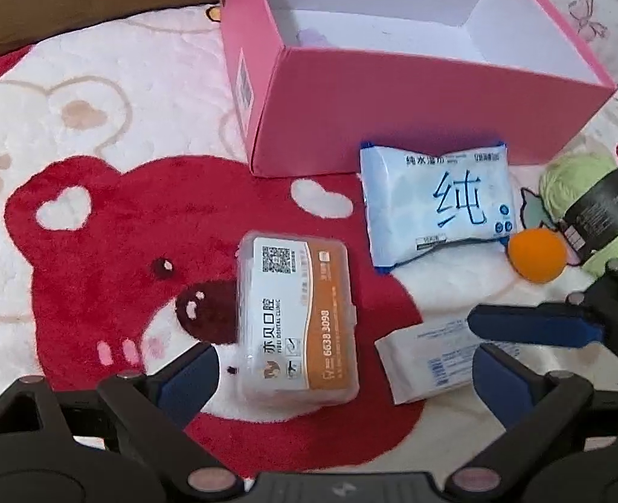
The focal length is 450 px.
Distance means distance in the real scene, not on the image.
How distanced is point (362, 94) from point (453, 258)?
13.7 centimetres

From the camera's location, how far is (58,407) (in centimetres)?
7.8

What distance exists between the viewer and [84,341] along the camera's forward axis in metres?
0.217

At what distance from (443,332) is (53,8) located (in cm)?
37.1

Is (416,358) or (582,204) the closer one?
(416,358)

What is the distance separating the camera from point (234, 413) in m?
0.219

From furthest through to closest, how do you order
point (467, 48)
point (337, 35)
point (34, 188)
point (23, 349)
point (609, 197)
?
point (467, 48) → point (337, 35) → point (609, 197) → point (34, 188) → point (23, 349)

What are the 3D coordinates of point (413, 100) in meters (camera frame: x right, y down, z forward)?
(0.060, -0.089, 0.250)

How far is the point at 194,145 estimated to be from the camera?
11.52 inches

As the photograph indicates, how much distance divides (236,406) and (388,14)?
1.321 ft

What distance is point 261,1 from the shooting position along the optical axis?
0.741 feet

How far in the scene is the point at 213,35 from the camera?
1.140ft

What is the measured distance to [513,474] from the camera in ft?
0.196

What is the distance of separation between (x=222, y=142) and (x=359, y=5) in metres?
0.229

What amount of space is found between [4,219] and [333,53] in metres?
0.217

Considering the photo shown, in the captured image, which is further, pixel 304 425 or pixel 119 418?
pixel 304 425

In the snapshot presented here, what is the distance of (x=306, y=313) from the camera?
226 mm

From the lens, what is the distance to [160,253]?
25.0 cm

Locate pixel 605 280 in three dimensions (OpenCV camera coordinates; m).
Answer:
(0.133, 0.014, 0.173)

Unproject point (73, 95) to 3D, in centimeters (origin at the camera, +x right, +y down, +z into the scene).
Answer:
(-17.3, -11.1, 28.4)

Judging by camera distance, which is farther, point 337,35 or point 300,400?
point 337,35

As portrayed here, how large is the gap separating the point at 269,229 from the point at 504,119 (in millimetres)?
183

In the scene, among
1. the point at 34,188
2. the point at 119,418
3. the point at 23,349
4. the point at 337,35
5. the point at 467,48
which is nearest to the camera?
the point at 119,418
